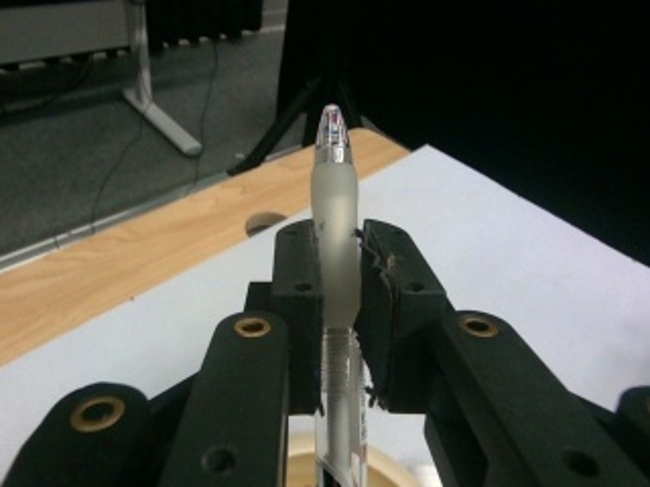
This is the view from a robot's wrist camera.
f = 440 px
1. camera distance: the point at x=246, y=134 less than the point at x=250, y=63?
yes
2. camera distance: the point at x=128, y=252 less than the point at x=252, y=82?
yes
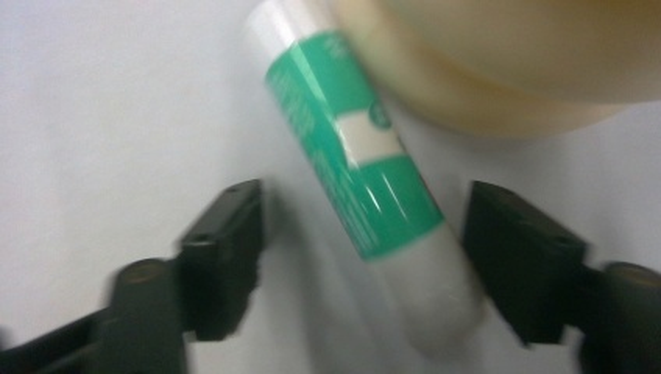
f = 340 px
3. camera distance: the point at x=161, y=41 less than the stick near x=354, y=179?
no
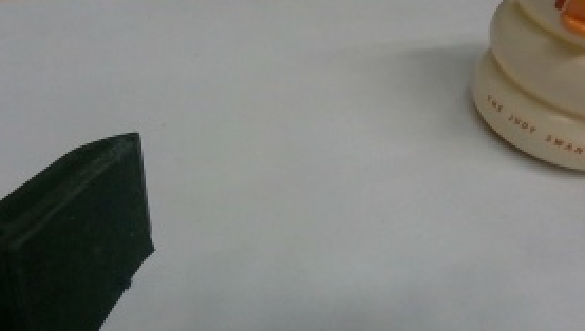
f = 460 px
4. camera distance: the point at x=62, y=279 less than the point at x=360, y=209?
yes
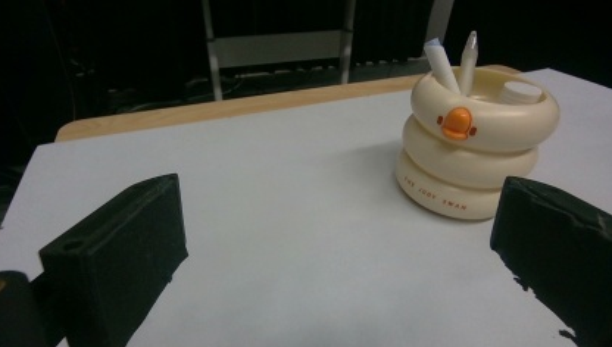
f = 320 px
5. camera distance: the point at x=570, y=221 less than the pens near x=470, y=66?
yes
